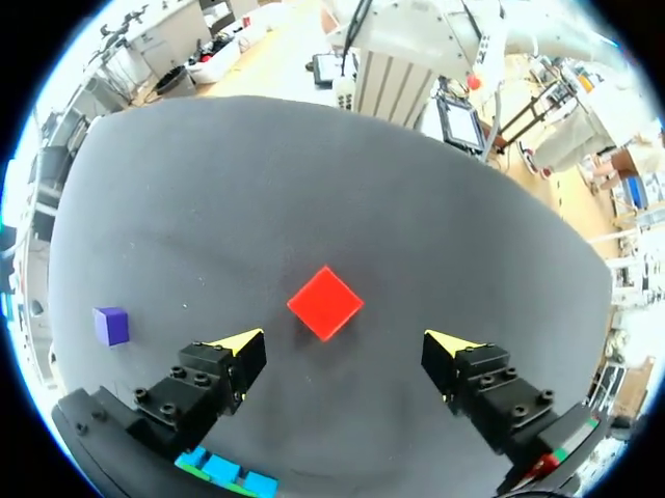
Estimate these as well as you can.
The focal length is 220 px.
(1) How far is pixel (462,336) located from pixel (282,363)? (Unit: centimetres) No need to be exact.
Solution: 14 cm
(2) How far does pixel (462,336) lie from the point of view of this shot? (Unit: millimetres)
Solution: 144 mm
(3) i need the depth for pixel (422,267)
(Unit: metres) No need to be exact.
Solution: 0.15 m
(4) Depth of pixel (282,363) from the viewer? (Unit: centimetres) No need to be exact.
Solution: 14 cm
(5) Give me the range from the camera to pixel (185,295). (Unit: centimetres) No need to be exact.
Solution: 14 cm
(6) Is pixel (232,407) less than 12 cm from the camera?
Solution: Yes
